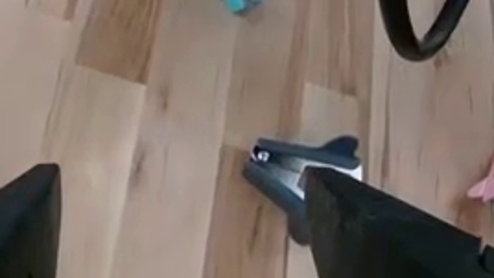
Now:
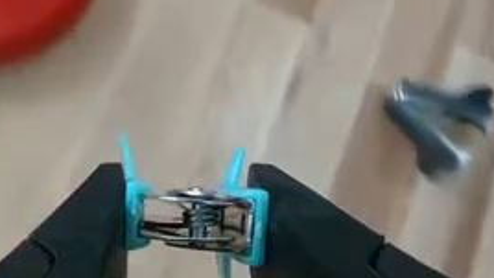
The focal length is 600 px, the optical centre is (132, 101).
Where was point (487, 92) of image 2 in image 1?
[350, 142]
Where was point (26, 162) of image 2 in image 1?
out of view
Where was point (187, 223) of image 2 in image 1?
moved
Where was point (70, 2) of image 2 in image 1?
out of view
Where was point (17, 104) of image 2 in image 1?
out of view
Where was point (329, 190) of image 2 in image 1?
out of view
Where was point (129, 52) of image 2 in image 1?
out of view
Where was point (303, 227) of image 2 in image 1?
on the gripper
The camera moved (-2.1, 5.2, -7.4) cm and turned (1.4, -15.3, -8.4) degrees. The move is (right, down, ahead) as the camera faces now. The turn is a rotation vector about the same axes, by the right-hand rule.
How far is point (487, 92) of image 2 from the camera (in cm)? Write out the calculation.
Same point in image 1: (350, 142)
Lens distortion: small
With the camera's turn undone = (350, 142) rotated by (-1.4, 15.3, 8.4) degrees = (545, 213)
Parallax in y = 213 - 92 = 121 px
Pixels from centre = 213 - 101 = 112 px
Depth = (focal length * move down - pixels from centre * move ahead) / parallax = (600 * 5.2 - 112 * (-7.4)) / 121 = (3120 - (-828.8)) / 121 = 3948.8 / 121 = 32.6 cm
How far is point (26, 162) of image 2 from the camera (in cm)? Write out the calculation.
Same point in image 1: out of view, so can't triangulate
Depth ~ 32.6 cm
